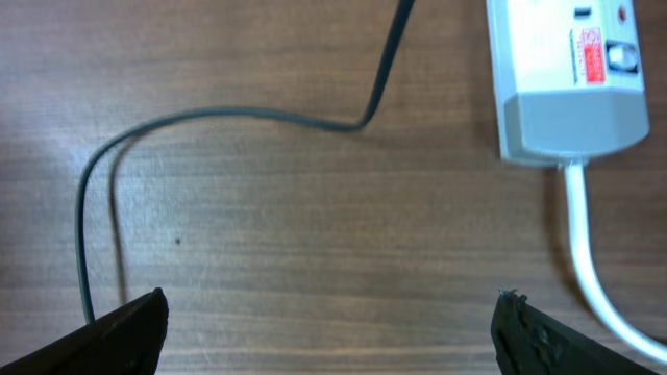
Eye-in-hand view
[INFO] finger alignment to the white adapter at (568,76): 11.4 centimeters to the right and 5.2 centimeters up
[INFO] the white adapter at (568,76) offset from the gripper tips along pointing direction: 9.7 centimeters
